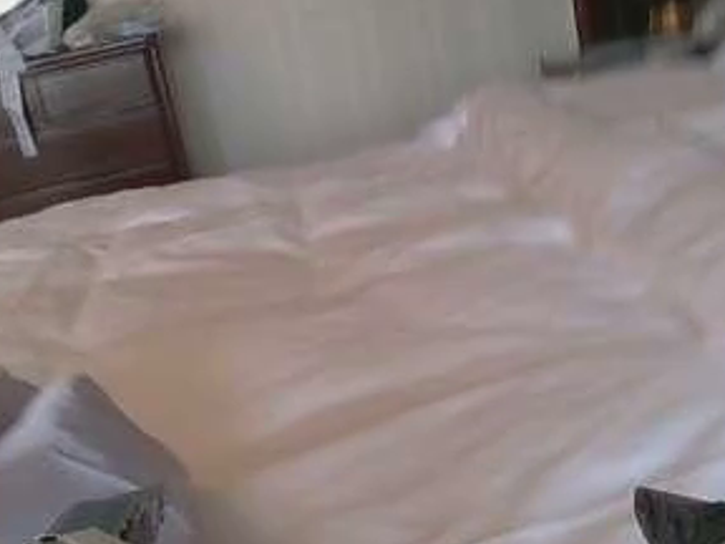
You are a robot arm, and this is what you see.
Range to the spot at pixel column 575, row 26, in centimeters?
389.8

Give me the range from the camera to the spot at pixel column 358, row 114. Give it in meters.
3.859

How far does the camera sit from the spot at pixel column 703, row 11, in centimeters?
235.4

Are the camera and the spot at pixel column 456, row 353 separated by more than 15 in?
Yes.

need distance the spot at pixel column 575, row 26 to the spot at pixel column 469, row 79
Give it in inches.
18.4

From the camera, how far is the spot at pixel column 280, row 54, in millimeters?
3756

